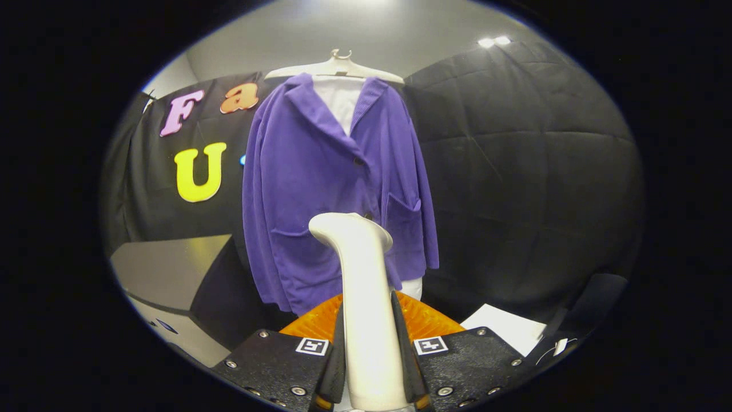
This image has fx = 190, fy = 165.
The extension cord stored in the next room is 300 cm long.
**What depth does the camera see pixel (495,148) at?**
Maybe 546 mm.

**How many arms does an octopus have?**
An octopus has eight arms.

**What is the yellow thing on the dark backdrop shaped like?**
It is shaped like a capital letter U.

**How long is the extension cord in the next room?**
300 cm.

**Am I right that the garment steamer near (366,297) is closer to the camera than the spot near (341,100), or not? Reply YES or NO.**
YES

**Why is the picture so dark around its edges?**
The wide fisheye lens leaves a rounded view with black around it.

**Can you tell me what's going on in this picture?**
A gripper holds a white handheld device in front of a purple jacket on a hanger, with colorful letters on a black curtain behind.

**Say how far the spot near (341,100) is from the garment steamer near (366,297).**
Around 417 mm.

